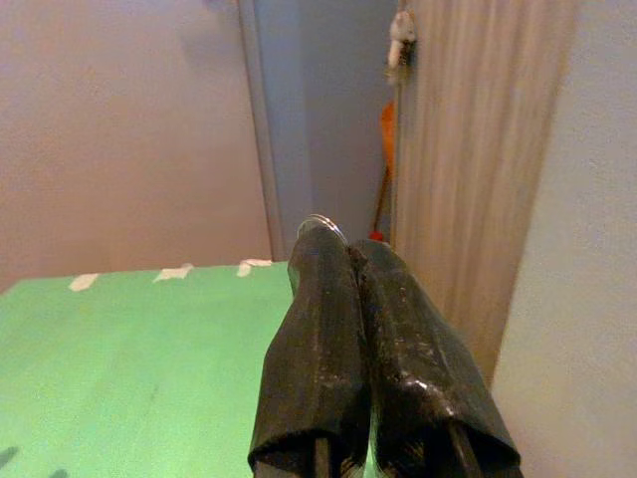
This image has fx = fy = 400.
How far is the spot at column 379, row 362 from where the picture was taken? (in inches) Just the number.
2.4
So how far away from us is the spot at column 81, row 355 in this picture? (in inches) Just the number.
18.2
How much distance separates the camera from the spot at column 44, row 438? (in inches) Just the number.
14.4
